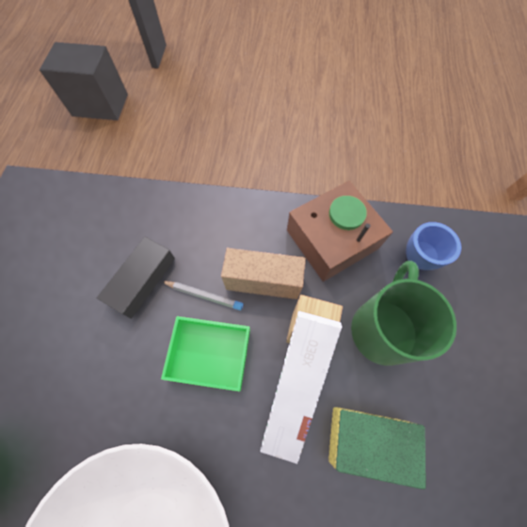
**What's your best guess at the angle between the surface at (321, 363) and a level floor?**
37 deg

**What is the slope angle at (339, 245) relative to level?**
0 deg

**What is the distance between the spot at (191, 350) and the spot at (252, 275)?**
4.8 inches

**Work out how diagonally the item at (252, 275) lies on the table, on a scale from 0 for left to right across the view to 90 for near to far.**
8 deg

